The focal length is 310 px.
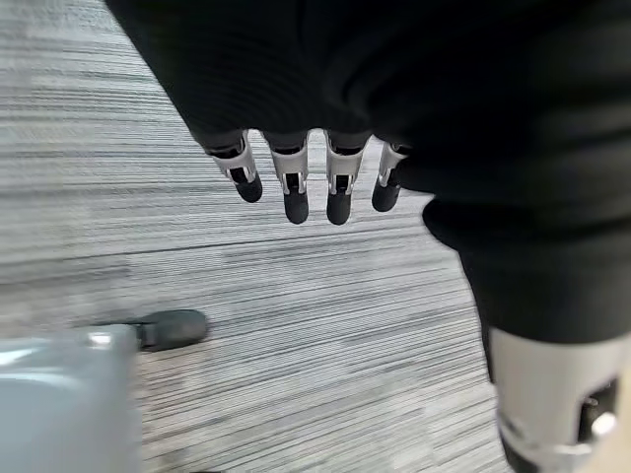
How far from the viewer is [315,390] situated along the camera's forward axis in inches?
24.51

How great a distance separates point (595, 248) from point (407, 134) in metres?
0.041

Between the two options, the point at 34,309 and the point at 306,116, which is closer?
the point at 306,116

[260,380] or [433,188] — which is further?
[260,380]

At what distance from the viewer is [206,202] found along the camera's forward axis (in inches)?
22.75

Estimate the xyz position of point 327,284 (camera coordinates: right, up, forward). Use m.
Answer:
(0.012, -0.062, 0.657)

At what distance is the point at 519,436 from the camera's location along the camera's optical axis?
0.094m

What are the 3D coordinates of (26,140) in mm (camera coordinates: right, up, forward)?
(-478, 187, 493)

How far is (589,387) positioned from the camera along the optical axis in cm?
7.5

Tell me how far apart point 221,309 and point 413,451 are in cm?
54.8

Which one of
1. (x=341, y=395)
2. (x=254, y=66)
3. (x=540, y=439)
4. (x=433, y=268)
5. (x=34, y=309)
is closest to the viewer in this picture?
(x=254, y=66)

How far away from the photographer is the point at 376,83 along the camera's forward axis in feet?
0.205

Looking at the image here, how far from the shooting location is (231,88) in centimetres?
7.5

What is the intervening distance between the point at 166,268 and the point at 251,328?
186 mm

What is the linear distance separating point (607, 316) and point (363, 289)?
63.9cm

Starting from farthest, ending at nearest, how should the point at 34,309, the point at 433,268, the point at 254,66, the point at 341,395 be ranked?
1. the point at 433,268
2. the point at 341,395
3. the point at 34,309
4. the point at 254,66

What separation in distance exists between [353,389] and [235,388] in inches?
9.81

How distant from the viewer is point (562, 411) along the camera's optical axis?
0.269ft

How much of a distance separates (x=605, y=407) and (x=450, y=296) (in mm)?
785

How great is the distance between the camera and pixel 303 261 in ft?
2.096

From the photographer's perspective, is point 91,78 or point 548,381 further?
point 91,78

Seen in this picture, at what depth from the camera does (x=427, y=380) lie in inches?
29.44

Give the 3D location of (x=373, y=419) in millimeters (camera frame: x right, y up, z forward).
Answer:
(110, -357, 674)
